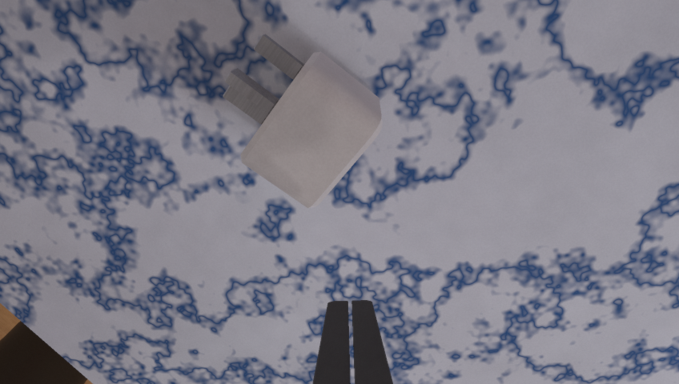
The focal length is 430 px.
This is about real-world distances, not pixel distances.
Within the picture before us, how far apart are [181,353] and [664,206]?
0.25 metres

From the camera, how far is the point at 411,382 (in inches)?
9.55

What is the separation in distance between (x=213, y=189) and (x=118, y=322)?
103mm

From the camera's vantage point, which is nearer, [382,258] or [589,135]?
[589,135]

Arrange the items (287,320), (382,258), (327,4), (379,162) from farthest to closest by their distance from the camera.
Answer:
(287,320), (382,258), (379,162), (327,4)

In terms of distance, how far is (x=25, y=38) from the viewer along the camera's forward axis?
0.559 feet

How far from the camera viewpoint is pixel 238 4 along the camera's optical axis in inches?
6.34

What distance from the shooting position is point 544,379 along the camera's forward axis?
0.24 metres

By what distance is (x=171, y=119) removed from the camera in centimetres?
18.2

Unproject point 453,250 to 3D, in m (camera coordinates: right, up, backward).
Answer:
(0.054, -0.028, -0.203)

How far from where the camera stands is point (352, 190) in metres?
0.19

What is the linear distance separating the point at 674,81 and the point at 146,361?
0.29 metres

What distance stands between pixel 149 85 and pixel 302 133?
0.08 m

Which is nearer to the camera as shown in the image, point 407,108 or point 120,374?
point 407,108

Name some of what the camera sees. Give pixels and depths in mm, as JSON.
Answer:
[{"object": "plug", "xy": [305, 123], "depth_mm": 137}]

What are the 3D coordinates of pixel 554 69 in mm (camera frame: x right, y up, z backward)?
(83, 47, -165)

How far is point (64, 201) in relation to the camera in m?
0.20

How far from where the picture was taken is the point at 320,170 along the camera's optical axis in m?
0.14
